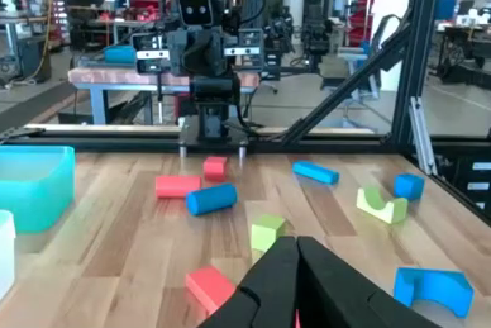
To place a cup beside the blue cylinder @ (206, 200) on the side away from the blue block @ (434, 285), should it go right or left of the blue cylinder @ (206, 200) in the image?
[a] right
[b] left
b
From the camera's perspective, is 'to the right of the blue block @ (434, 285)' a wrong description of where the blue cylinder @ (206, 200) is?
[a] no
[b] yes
b
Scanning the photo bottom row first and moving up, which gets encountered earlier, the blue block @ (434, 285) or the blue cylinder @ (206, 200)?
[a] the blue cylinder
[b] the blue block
b
